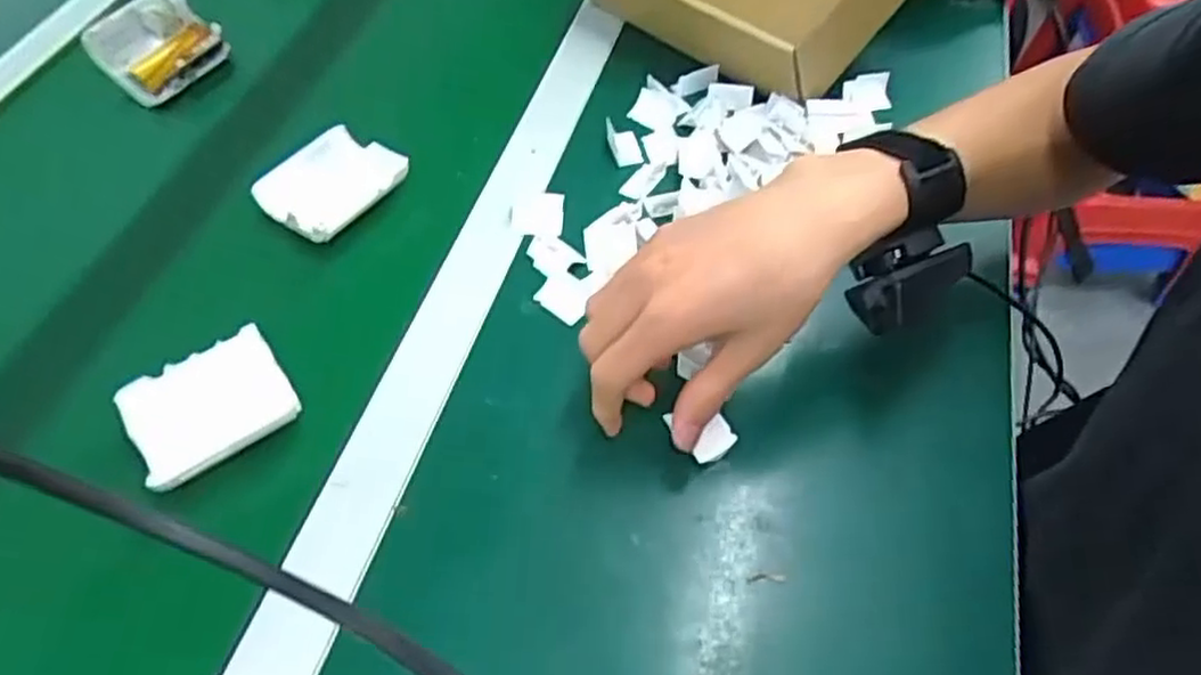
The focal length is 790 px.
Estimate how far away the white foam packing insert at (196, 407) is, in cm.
42.3
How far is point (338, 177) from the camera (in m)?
0.514
